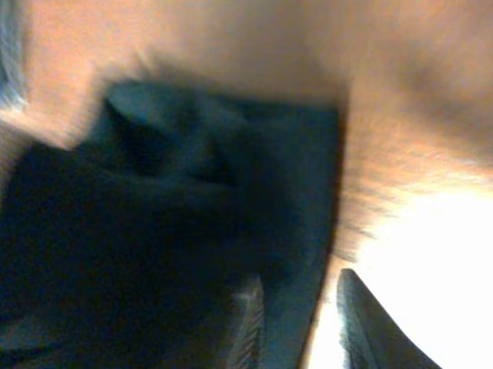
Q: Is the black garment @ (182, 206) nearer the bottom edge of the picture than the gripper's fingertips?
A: no
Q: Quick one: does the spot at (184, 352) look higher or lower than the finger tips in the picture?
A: lower
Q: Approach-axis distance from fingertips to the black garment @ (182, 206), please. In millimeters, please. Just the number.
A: 86
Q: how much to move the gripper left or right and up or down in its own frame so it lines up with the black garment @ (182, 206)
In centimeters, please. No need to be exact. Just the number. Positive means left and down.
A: [6, 2]
